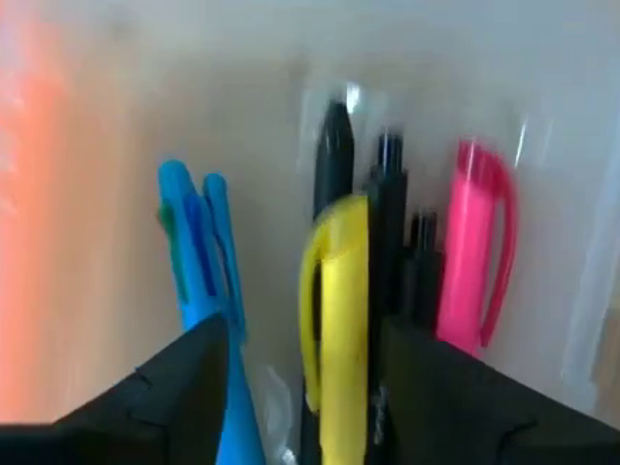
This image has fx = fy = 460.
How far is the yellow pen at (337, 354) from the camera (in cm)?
10.8
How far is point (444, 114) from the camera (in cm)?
12.0
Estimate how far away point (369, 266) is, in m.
0.105
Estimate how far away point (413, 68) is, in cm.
11.9
